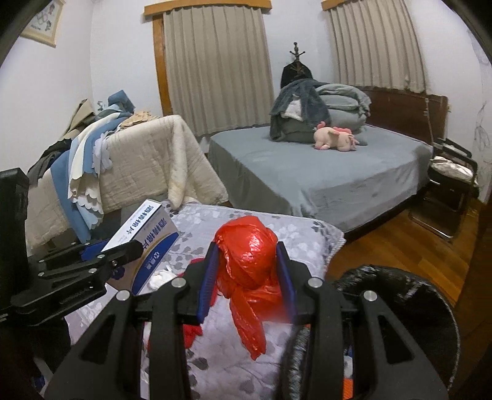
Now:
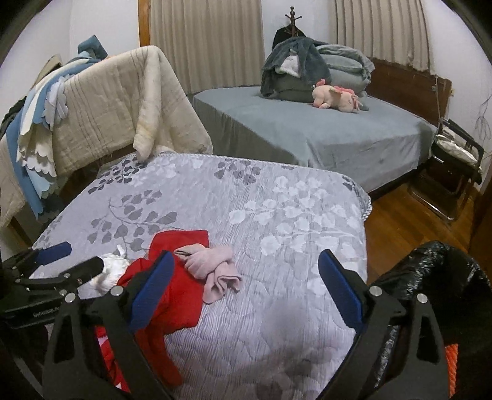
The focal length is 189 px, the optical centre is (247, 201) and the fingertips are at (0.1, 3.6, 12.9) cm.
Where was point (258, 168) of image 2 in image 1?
[256, 218]
